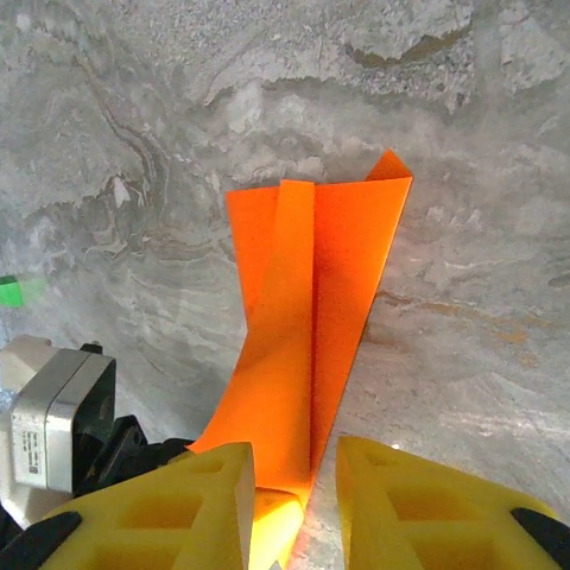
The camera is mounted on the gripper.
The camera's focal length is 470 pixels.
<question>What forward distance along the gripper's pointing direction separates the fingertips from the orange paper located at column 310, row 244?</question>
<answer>0.081 metres</answer>
